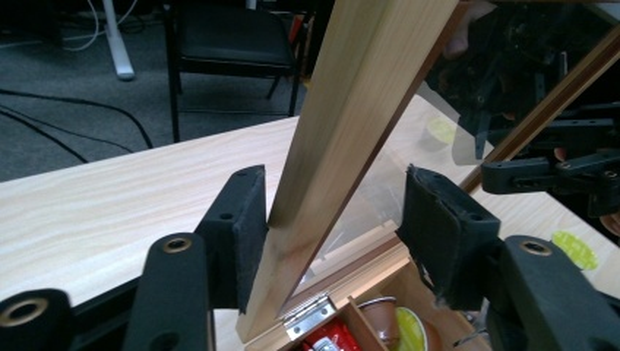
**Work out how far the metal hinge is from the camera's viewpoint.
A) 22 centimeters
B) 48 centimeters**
A

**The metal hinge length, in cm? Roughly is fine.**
4 centimeters

